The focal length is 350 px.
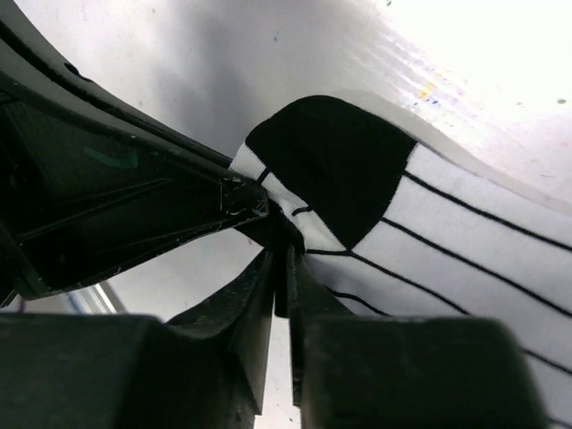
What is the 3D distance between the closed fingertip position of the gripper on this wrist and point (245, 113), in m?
0.064

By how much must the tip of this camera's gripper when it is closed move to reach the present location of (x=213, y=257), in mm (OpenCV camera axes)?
(-39, 7, 46)

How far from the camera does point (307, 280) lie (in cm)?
10.4

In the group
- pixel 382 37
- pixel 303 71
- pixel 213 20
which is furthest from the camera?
pixel 213 20

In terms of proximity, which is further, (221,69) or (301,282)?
(221,69)

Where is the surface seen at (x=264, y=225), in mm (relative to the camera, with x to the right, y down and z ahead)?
(-12, 5, 141)

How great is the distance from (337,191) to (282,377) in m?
0.113

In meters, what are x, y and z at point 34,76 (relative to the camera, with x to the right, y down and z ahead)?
(-0.075, -0.040, 0.101)

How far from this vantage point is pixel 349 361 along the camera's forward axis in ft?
0.119

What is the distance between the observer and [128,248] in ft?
0.415

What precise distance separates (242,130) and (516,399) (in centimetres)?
14.6

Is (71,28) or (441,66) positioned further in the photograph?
(71,28)

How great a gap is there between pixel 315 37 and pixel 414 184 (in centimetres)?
6.4

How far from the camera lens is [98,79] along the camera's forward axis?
22.8cm

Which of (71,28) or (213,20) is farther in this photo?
(71,28)

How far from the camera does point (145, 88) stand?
0.649 ft

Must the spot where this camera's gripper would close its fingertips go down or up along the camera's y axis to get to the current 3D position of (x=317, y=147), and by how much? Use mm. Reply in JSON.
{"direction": "up", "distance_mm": 41}

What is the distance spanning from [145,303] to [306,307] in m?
0.216

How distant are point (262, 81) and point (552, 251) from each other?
0.117 m

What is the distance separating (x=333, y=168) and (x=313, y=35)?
0.050 metres

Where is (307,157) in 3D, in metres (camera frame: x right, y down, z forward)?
(0.005, -0.019, 0.123)

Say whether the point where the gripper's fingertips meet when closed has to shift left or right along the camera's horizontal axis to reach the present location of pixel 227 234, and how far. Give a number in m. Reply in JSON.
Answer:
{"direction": "left", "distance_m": 0.029}

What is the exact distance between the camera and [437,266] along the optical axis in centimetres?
10.9

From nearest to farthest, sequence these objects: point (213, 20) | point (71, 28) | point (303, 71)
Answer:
point (303, 71)
point (213, 20)
point (71, 28)

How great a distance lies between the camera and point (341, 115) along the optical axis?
0.380 ft

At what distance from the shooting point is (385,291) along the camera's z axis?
0.122 metres

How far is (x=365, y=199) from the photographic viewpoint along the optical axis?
11.6 cm
